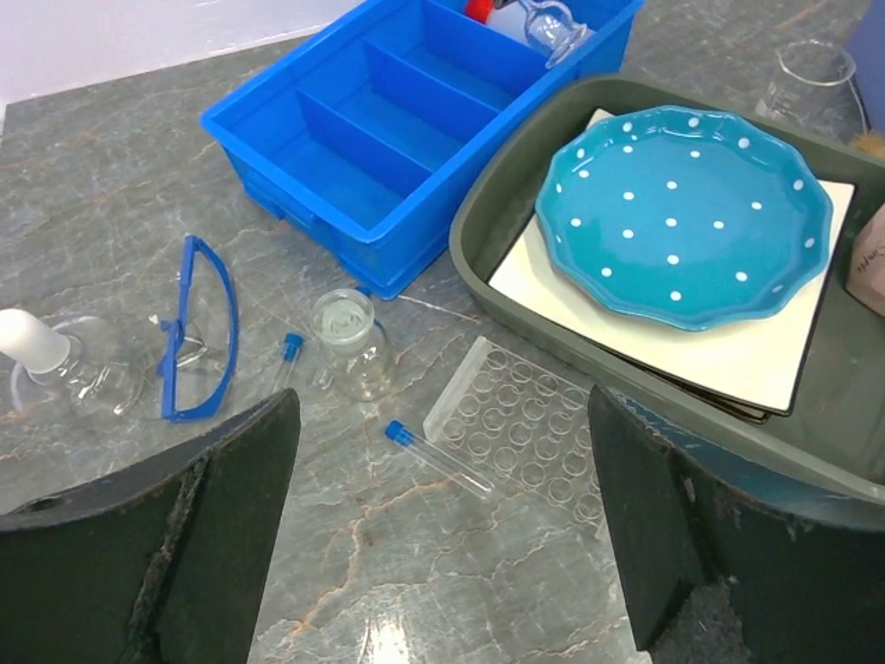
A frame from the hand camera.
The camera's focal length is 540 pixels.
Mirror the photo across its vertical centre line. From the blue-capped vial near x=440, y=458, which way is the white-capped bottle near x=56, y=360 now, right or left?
Right.

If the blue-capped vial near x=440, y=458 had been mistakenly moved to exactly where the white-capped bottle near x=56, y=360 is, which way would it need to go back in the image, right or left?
Right.

